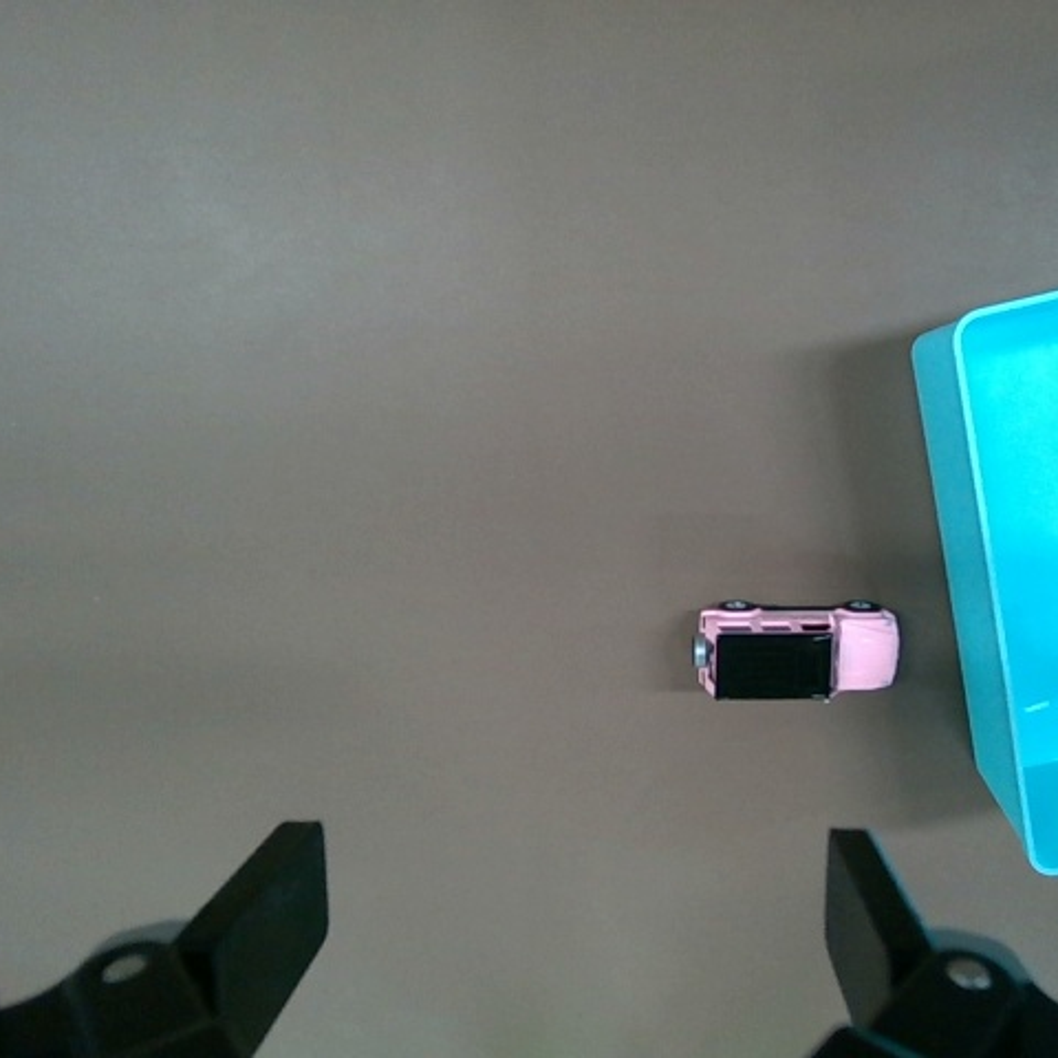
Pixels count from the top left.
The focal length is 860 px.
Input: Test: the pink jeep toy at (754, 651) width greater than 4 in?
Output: No
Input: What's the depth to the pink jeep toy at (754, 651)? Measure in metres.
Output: About 0.508 m
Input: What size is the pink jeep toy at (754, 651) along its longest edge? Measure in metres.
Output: About 0.126 m
